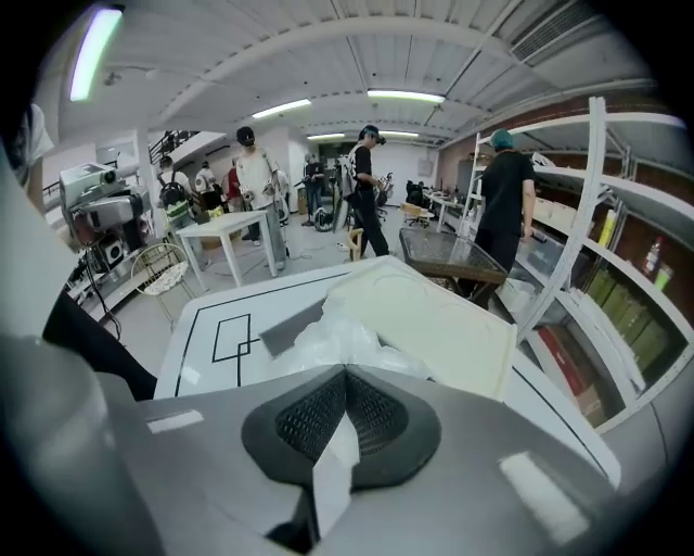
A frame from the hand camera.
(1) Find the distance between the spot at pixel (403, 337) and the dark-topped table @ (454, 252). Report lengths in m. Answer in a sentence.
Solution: It's about 1.03 m.
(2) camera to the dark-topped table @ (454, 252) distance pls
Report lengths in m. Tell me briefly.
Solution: About 0.94 m from the camera.
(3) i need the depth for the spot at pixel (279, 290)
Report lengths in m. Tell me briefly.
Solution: About 0.36 m from the camera.
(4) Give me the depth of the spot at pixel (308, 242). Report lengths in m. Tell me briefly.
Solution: Roughly 2.83 m.
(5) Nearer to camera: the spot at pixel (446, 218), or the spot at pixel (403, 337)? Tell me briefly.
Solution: The spot at pixel (403, 337), it seems.
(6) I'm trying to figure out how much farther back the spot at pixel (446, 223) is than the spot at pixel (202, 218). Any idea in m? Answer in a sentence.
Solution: It's 3.06 m farther away.
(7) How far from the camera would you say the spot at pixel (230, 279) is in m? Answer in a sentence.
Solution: The spot at pixel (230, 279) sits about 1.83 m away.
